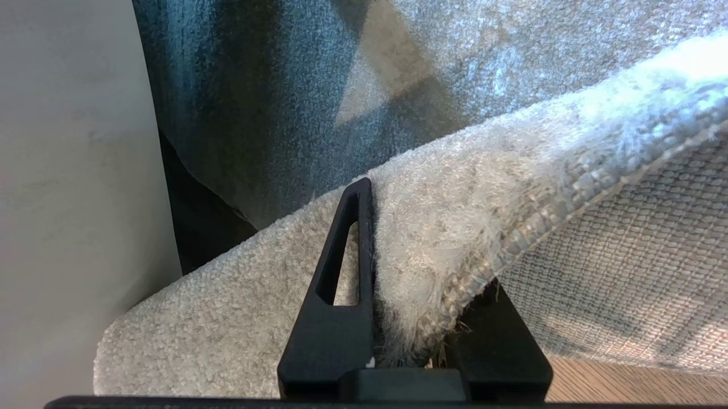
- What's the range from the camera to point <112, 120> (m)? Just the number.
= 0.135
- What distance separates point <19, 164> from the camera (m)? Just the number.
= 0.112
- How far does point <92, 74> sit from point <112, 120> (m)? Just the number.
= 0.020
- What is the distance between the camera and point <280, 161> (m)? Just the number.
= 0.383
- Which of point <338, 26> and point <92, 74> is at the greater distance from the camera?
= point <338, 26>
